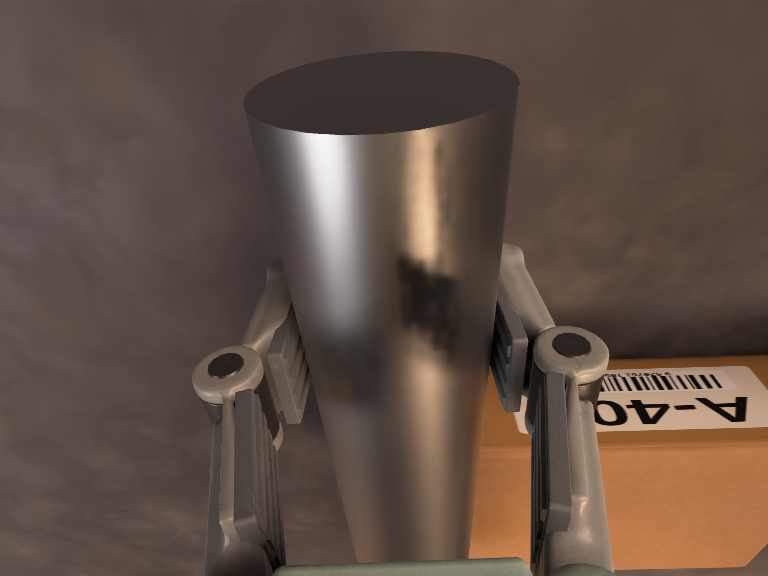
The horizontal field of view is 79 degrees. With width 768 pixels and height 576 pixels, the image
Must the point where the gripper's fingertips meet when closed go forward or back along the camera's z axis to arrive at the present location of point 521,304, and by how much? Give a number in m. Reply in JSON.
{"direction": "back", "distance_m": 0.024}

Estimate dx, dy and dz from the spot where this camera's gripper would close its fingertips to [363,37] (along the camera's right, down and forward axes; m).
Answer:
(-0.011, -0.094, 0.028)

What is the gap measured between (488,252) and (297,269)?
3.7 cm

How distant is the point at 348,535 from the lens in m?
0.386

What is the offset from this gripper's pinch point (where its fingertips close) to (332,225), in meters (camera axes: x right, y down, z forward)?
(-0.012, -0.017, -0.057)

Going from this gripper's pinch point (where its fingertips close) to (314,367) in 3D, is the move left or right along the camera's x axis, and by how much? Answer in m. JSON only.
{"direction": "left", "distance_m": 0.021}

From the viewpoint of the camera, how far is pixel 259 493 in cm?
8.0

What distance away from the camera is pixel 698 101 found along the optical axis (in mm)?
178

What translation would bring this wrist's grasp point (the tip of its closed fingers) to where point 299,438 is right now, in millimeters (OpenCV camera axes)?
(-59, 92, 169)

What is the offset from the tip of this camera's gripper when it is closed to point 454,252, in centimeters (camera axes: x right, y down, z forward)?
(0.9, -1.2, -5.2)

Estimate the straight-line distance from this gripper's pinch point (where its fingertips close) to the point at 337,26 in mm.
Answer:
102

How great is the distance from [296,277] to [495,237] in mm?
40

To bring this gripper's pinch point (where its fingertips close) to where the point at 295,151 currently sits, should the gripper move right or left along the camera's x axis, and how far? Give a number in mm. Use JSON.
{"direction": "left", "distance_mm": 17}

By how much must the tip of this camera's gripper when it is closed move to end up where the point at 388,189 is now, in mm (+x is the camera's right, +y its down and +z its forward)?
(-3, -21, -63)

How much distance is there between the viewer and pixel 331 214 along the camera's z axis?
77mm

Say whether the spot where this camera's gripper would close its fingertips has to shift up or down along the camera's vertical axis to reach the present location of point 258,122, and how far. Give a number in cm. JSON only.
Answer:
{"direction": "up", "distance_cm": 3.3}

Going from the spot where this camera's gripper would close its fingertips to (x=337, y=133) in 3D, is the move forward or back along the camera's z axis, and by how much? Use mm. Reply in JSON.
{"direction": "back", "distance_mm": 68}

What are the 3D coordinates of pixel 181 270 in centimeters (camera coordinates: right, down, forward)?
(-9.7, -0.8, 22.4)

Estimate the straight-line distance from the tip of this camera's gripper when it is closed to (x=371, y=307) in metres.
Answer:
0.048

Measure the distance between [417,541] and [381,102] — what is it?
0.440 feet
